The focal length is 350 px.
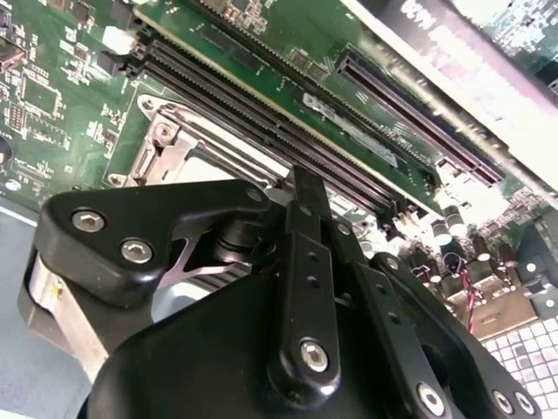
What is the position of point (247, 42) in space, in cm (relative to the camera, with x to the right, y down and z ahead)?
(-1.1, -6.2, 13.0)

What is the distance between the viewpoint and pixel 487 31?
0.394ft

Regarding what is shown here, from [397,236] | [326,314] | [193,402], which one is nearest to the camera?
[193,402]

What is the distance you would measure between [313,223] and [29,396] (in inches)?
6.68

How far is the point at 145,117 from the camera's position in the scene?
0.163m

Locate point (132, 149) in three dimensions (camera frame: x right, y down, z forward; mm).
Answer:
(-75, -30, 177)

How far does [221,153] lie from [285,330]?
11.6cm

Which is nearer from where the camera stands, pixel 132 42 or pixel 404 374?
pixel 404 374

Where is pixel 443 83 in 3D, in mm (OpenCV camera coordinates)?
(33, -25, 69)

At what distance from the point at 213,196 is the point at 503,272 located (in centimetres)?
17.3

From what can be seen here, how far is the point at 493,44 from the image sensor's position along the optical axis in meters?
0.065

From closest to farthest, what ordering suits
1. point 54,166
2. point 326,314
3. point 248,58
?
1. point 326,314
2. point 248,58
3. point 54,166

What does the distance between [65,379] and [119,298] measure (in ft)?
0.505

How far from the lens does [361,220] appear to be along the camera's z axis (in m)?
0.190

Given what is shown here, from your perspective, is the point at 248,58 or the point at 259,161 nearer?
the point at 248,58

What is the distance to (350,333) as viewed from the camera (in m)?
0.081

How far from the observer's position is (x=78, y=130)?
0.173 m

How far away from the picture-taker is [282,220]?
0.370 feet

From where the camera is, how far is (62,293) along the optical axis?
7.1 cm

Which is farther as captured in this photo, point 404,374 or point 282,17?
point 282,17

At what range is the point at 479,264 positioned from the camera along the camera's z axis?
19.4 centimetres

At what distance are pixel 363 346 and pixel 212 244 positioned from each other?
2.08 inches

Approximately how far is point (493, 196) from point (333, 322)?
138mm
